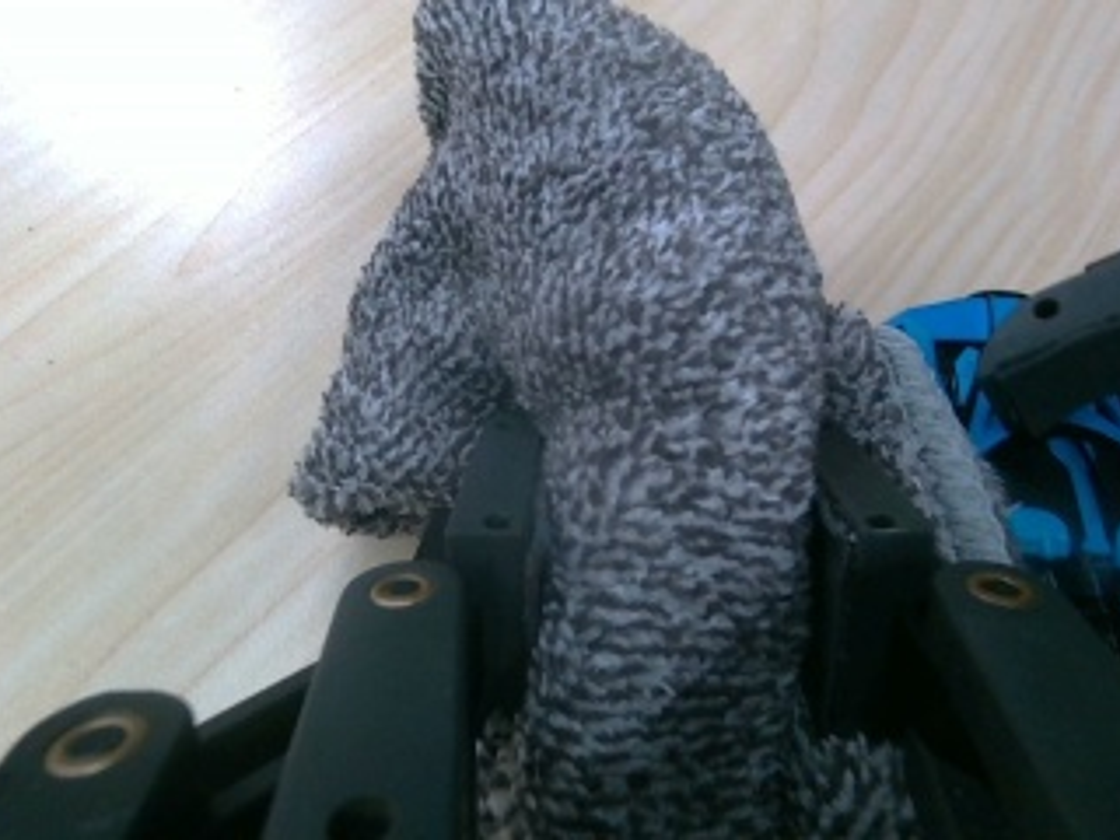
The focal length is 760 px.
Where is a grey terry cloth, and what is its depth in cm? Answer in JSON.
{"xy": [631, 351], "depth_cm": 6.8}
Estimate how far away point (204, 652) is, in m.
0.117
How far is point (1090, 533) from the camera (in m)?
0.107
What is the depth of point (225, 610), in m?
0.120
